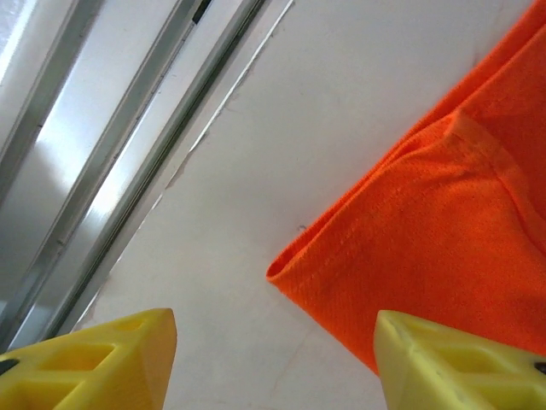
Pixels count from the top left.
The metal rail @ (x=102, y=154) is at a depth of 12.6 centimeters.
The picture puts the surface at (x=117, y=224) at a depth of 13.6 centimeters.
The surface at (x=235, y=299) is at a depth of 14.4 centimeters.
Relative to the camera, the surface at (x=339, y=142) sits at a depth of 12.4 centimeters.
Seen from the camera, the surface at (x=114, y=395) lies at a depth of 6.1 centimeters.
